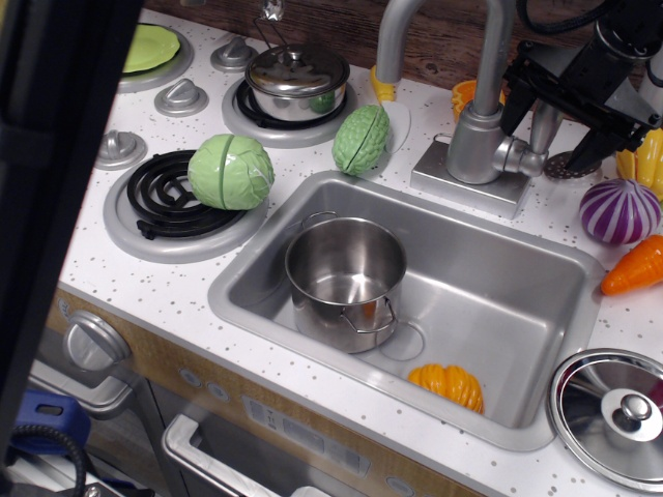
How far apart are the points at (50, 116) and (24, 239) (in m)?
0.034
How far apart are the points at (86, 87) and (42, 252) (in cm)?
4.6
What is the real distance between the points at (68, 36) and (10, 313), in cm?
7.6
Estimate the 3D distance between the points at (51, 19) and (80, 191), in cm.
4.4
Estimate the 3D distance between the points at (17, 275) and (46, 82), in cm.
5.3
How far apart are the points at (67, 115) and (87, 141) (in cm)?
0.9
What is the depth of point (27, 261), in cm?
16.2
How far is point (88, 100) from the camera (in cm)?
14.8
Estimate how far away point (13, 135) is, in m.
0.143
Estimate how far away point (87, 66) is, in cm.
14.3
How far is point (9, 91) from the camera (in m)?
0.144
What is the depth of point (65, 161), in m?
0.153
